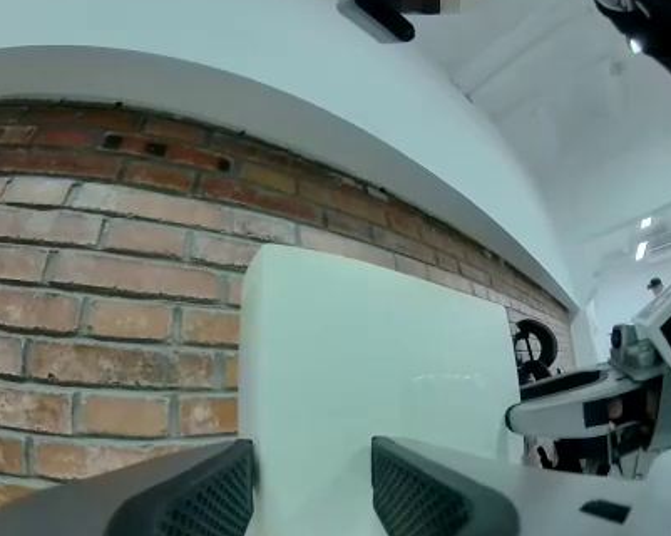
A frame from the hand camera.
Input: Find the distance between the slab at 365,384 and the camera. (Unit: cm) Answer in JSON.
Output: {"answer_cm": 10.3}
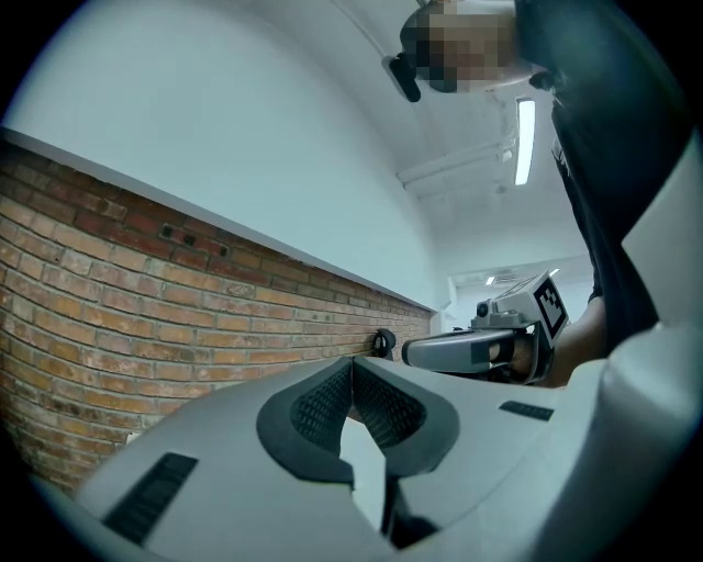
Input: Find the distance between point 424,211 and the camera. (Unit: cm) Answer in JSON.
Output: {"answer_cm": 269.3}
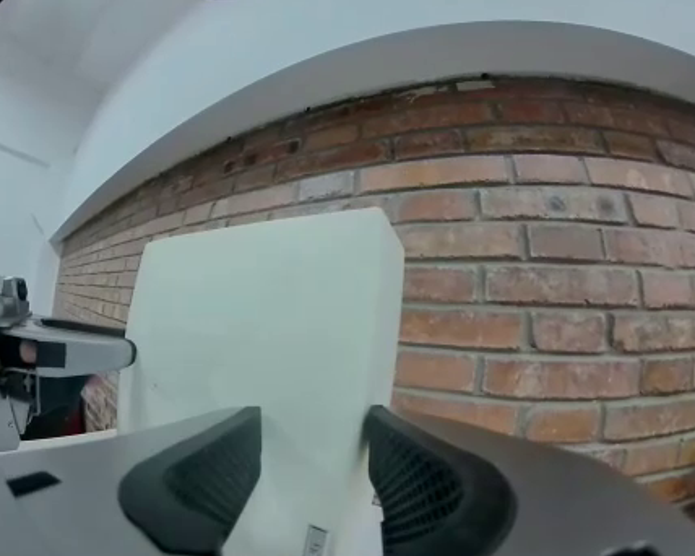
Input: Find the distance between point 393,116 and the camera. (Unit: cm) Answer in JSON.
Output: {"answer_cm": 41.6}
